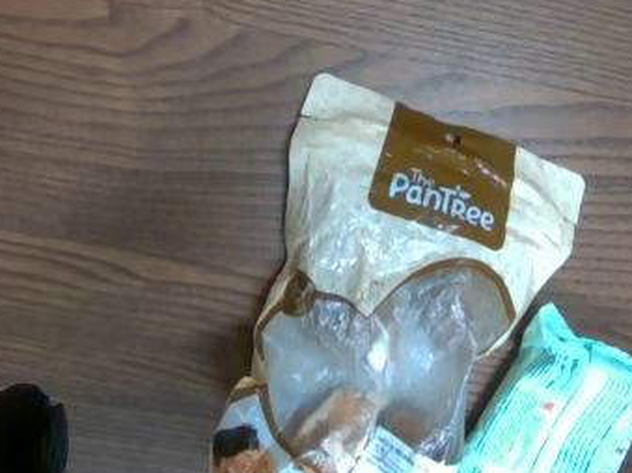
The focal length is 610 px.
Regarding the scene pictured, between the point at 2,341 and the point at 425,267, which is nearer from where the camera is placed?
the point at 425,267

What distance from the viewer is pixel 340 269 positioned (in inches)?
11.14

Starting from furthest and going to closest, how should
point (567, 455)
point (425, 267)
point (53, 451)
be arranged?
point (567, 455), point (425, 267), point (53, 451)

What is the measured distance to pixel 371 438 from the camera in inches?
11.54

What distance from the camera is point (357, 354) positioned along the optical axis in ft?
0.96

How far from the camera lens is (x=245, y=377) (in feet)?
0.98

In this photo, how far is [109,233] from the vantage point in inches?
12.27

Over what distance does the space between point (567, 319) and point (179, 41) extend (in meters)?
0.25

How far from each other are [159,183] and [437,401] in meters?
0.17

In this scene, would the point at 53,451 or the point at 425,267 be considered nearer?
the point at 53,451

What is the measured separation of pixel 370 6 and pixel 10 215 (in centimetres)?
21.1

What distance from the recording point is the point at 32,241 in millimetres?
311

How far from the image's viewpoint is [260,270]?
0.32 meters

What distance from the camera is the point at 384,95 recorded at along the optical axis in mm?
312

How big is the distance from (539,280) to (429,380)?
0.253ft

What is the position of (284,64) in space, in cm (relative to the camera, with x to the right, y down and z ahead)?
(-1.6, -8.9, 31.0)

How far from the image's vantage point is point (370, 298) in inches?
11.14

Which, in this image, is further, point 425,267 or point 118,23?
point 118,23

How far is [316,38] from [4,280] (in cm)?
19.9

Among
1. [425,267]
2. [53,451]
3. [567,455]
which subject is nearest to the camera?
[53,451]

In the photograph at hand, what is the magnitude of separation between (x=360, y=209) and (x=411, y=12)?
0.370 ft

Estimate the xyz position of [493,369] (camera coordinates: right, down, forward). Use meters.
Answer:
(0.095, 0.071, 0.322)

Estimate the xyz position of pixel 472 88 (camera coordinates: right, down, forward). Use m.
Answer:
(0.083, -0.079, 0.314)
